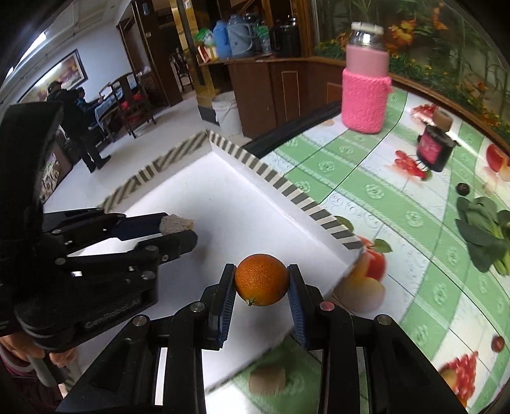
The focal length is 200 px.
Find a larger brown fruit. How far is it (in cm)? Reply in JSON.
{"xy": [261, 275], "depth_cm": 9.9}
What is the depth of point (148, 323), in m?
0.062
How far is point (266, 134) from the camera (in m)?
0.281
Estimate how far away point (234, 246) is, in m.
0.173
